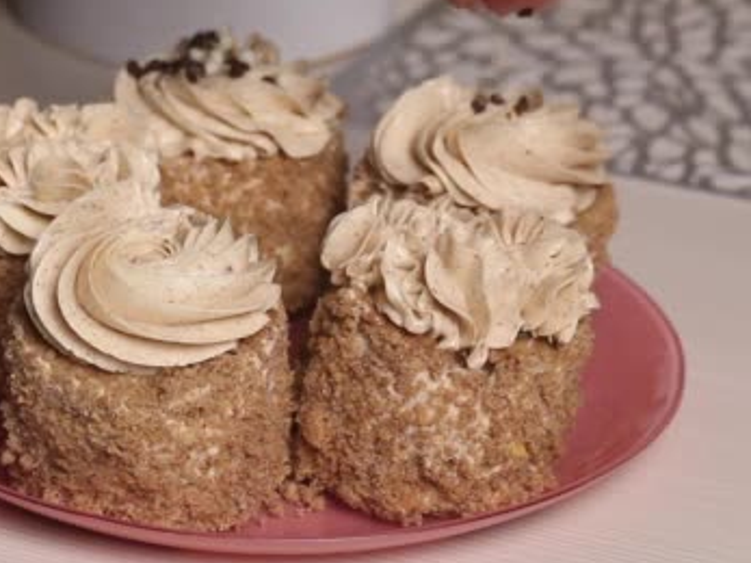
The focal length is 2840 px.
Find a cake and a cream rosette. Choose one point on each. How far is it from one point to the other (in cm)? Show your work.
Cake: at (148, 367), depth ≈ 71.1 cm
Cream rosette: at (464, 271), depth ≈ 72.5 cm
Offset in the image plane ≈ 8.4 cm
Depth offset = 72.5 - 71.1 = 1.4 cm
Total distance = √(offset in the image plane² + depth offset²) = √(8.4² + 1.4²) = 8.5 cm
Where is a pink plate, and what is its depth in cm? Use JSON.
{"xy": [336, 529], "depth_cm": 73.8}
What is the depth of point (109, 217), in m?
0.747
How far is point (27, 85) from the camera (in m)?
1.014
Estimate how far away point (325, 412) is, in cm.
74.3
